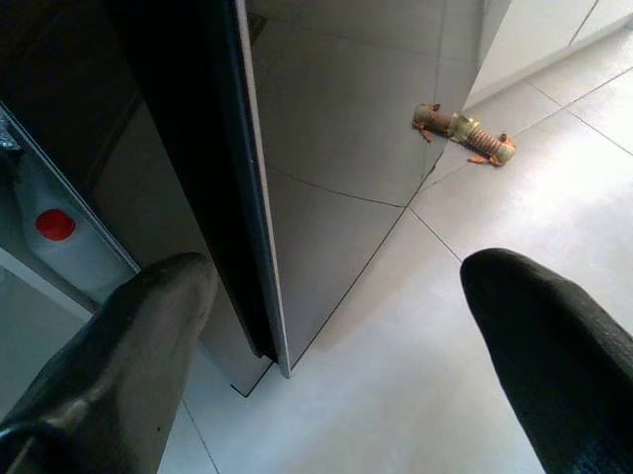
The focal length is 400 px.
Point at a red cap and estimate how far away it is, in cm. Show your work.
Pixel: (53, 222)
Edge pixels: (44, 235), (65, 214)
Size in the image = √((65 − 44)² + (235 − 214)²) = 30 px
Real size ≈ 3.8 cm
Distance = focal length × real size / size in the image = 400 × 3.8 / 30 = 50.7 cm
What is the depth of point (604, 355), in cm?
6.1
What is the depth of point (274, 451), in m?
0.631
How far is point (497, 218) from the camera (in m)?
0.868
